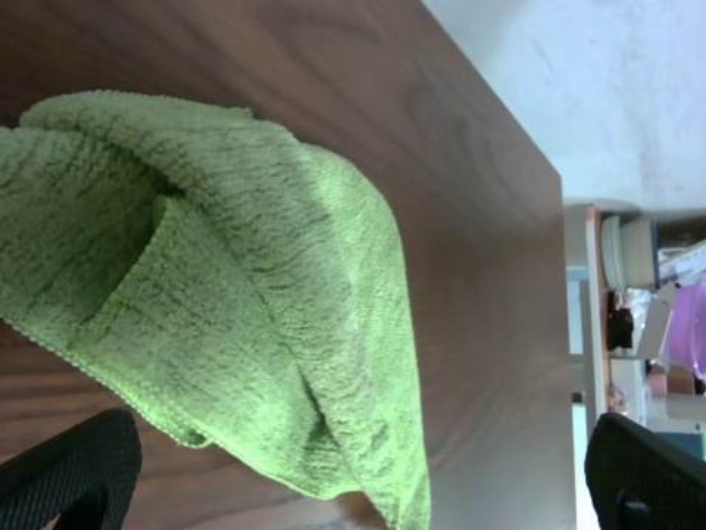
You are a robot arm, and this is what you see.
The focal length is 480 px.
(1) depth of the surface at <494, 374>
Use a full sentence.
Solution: The surface at <494, 374> sits 456 mm from the camera.
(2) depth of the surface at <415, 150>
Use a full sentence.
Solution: The surface at <415, 150> sits 342 mm from the camera.
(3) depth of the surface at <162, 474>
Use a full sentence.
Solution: The surface at <162, 474> sits 163 mm from the camera.
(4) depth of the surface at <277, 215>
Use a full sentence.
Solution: The surface at <277, 215> sits 157 mm from the camera.
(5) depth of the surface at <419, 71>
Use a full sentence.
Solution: The surface at <419, 71> sits 358 mm from the camera.
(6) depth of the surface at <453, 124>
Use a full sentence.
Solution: The surface at <453, 124> sits 407 mm from the camera.
